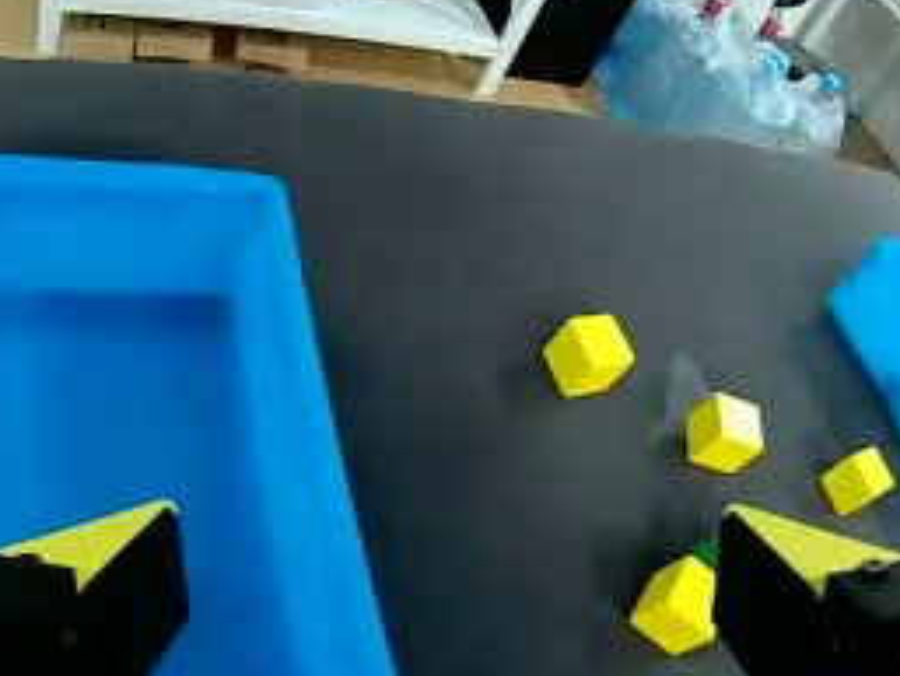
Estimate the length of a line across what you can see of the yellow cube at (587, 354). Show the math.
Actual size ≈ 4.4 cm
Edges: (551, 373), (626, 335)
Size in the image = √((626 − 551)² + (373 − 335)²) = 84 px
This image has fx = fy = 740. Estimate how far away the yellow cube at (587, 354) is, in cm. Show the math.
Distance from the camera = focal length × actual size / size in the image = 740 × 4.4 / 84 = 38.8 cm
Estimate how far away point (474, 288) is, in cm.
39.7
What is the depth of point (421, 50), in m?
1.893
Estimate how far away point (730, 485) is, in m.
0.377
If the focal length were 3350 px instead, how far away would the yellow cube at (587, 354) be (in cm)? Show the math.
Distance from the camera = focal length × actual size / size in the image = 3350 × 4.4 / 84 = 175.5 cm
